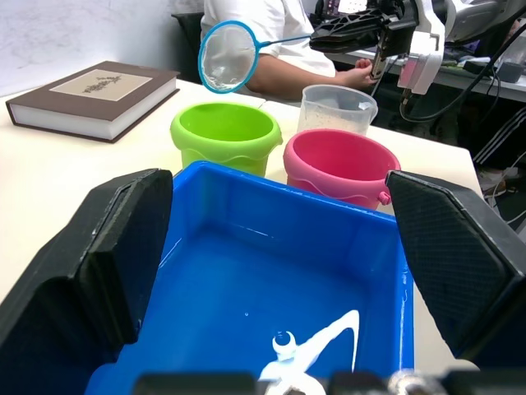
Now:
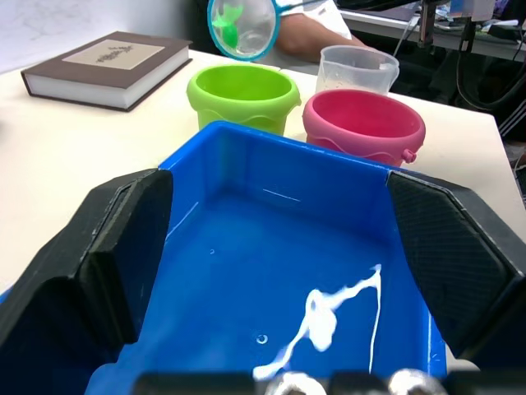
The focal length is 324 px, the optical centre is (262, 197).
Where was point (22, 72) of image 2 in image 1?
[7, 102]
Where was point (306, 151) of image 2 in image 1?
[286, 192]
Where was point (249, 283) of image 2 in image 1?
[227, 327]
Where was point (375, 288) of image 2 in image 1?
[353, 330]
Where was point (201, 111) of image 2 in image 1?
[184, 150]
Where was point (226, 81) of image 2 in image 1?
[210, 118]
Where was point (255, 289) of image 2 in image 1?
[233, 333]
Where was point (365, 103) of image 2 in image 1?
[344, 142]
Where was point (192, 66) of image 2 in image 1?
[179, 97]
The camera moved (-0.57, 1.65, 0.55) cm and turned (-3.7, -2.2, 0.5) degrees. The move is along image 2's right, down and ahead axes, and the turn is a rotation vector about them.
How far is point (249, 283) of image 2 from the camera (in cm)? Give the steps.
Match in image 1: (227, 327)
Lens distortion: small
With the camera's turn undone = (227, 327) rotated by (3.7, 2.2, -0.5) degrees = (241, 303)
Shift in y = 303 - 283 = 20 px
Pixels from centre = 303 - 197 = 106 px
Depth = (focal length × move down - pixels from centre × move ahead) / shift = (324 × 1.65 - 106 × 0.55) / 20 = (534.6 - 58.3) / 20 = 476.3 / 20 = 23.8 cm
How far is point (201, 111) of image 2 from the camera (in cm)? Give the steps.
Match in image 1: (184, 150)
Lens distortion: small
With the camera's turn undone = (184, 150) rotated by (3.7, 2.2, -0.5) degrees = (196, 130)
Shift in y = 130 - 111 = 19 px
Pixels from centre = 130 - 197 = -67 px
Depth = (focal length × move down - pixels from centre × move ahead) / shift = (324 × 1.65 - (-67) × 0.55) / 19 = (534.6 - (-36.85)) / 19 = 571.45 / 19 = 30.1 cm
